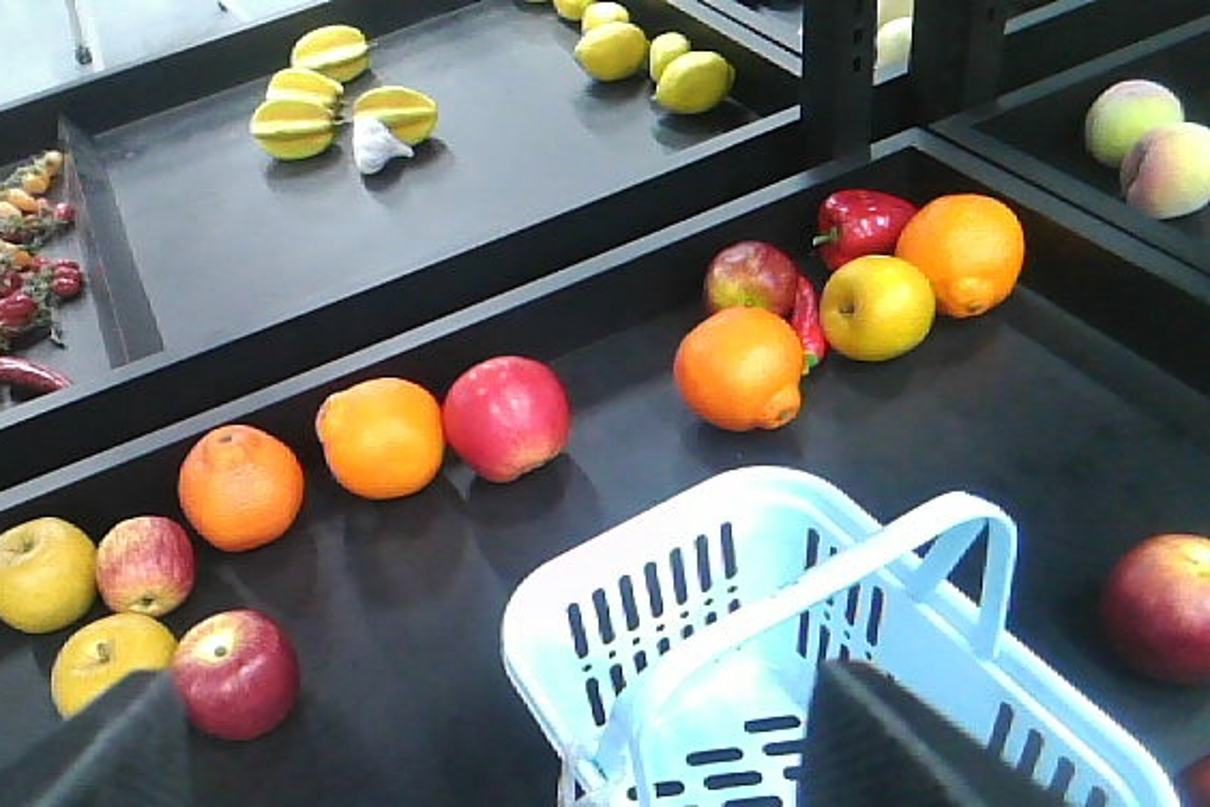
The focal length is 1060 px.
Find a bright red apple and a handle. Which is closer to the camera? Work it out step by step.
Bright red apple: at (507, 408), depth ≈ 76.0 cm
Handle: at (949, 520), depth ≈ 40.2 cm
Depths: 40.2 < 76.0
Closer to the camera: handle
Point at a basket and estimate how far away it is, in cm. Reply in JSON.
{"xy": [640, 692], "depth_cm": 38.9}
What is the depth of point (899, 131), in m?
1.05
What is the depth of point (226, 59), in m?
1.43
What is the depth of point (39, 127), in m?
1.39
